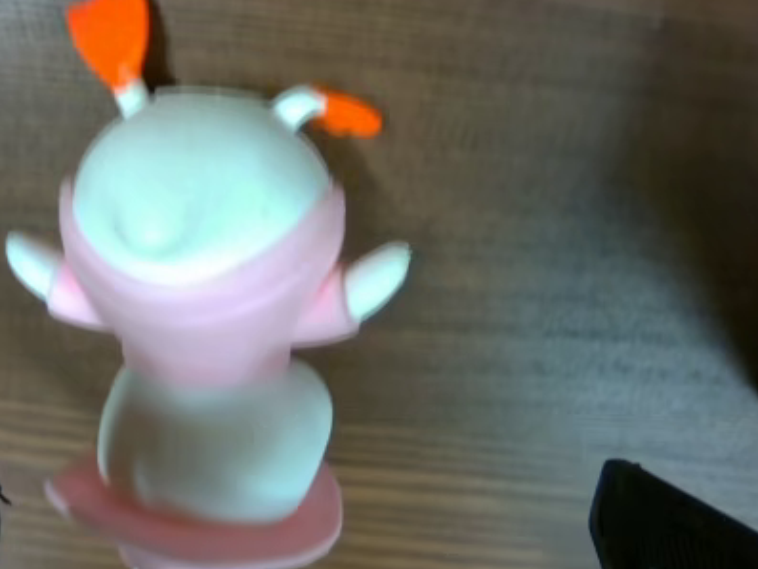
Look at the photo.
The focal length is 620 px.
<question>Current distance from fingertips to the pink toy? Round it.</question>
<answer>0.04 metres</answer>
